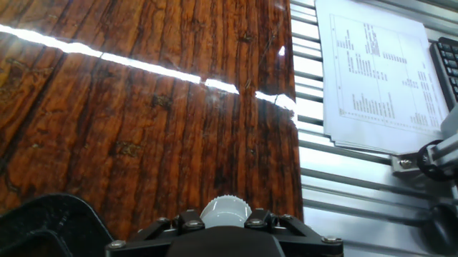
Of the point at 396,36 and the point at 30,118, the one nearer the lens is the point at 30,118.
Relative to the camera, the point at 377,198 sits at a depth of 41.2 cm.
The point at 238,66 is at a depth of 46.3 cm.
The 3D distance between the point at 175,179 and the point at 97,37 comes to 22.2 cm.
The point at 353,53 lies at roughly 53.8 cm from the camera.
